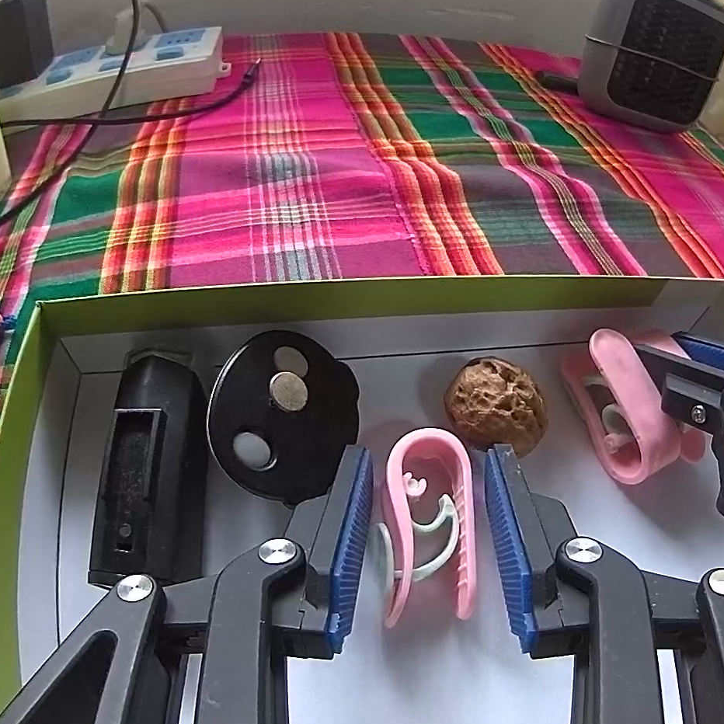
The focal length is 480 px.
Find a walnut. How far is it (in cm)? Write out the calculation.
Pixel: (496, 405)
Endpoints: (447, 386), (547, 426)
Apparent size = √((547 − 447)² + (426 − 386)²) = 108 px
True size ≈ 3.0 cm
Depth = focal length × true size / apparent size = 480 × 3.0 / 108 = 13.3 cm
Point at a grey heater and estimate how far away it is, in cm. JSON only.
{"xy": [657, 47], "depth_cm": 27.4}
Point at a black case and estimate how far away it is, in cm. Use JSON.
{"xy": [144, 463], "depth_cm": 9.7}
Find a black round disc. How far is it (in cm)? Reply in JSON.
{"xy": [280, 416], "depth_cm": 11.2}
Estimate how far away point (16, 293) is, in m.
0.139
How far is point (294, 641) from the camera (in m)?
0.063
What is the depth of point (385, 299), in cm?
13.2
